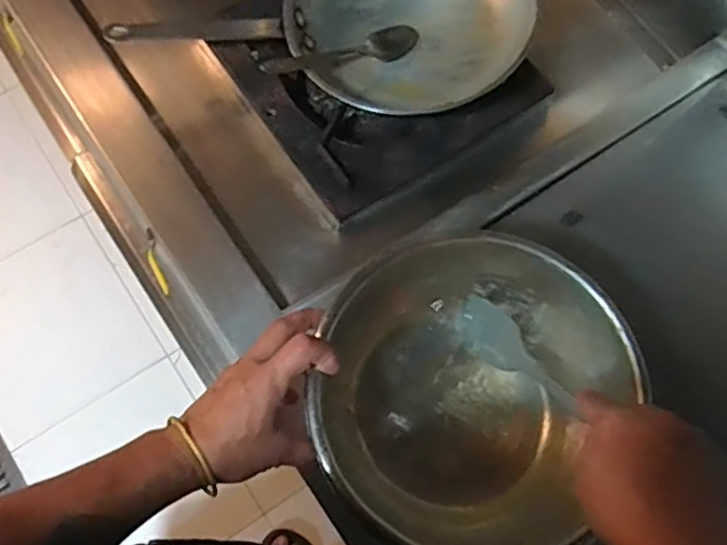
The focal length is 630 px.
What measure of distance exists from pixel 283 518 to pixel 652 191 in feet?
2.943

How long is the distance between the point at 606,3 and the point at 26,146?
1251mm

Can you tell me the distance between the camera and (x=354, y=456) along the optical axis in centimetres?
56.8

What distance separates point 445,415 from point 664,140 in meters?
0.528

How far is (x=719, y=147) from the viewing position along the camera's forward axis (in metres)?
0.842

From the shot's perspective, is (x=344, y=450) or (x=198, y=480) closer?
(x=198, y=480)

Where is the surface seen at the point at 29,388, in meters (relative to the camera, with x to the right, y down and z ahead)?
(-0.710, 0.246, 1.288)

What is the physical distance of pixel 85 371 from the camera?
51.89 inches

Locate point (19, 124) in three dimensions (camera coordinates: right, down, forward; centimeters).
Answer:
(-81.9, -35.1, 147.5)

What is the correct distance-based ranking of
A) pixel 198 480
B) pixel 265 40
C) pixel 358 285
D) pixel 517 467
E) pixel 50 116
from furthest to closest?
pixel 50 116 > pixel 265 40 > pixel 517 467 > pixel 358 285 > pixel 198 480

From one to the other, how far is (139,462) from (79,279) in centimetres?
108.1

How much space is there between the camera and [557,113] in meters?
0.771

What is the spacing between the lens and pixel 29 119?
4.857ft

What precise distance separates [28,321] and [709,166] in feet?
4.244

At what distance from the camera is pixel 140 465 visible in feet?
1.350

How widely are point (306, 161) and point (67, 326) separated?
0.902 m

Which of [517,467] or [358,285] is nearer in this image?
[358,285]

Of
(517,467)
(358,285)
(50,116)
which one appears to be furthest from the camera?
(50,116)

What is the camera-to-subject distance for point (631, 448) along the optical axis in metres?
0.394

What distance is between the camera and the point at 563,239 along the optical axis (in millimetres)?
678

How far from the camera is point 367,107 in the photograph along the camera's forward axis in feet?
2.212

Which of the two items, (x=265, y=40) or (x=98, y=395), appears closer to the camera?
(x=265, y=40)

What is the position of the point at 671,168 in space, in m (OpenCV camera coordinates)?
(0.413, -0.138, 0.879)
